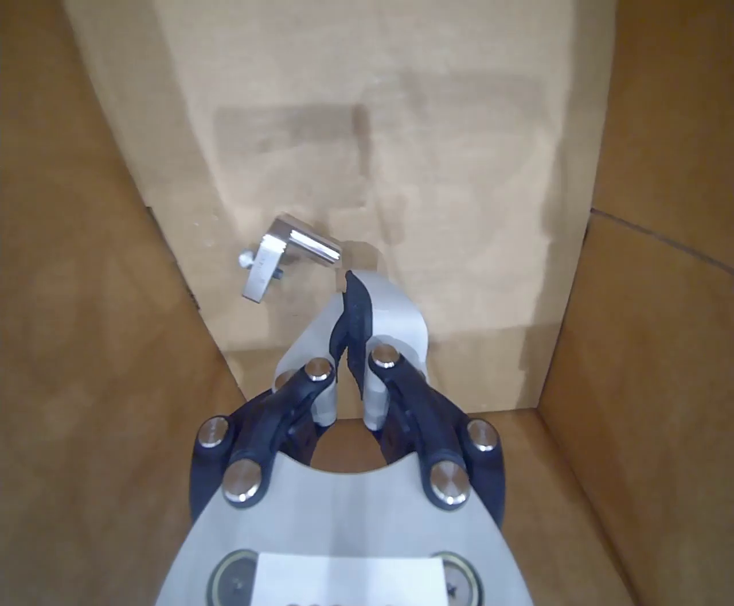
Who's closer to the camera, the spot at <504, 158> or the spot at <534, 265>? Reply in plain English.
Of the spot at <504, 158> and the spot at <534, 265>, the one in front from the camera's view is the spot at <504, 158>.
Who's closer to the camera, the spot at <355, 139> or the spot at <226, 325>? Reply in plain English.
Of the spot at <355, 139> and the spot at <226, 325>, the one in front from the camera's view is the spot at <355, 139>.
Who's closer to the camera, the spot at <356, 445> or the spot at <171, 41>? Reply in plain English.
Of the spot at <356, 445> and the spot at <171, 41>, the one in front from the camera's view is the spot at <171, 41>.
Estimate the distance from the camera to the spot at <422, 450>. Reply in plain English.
From the viewpoint of this photo, the spot at <422, 450> is 6.3 cm away.
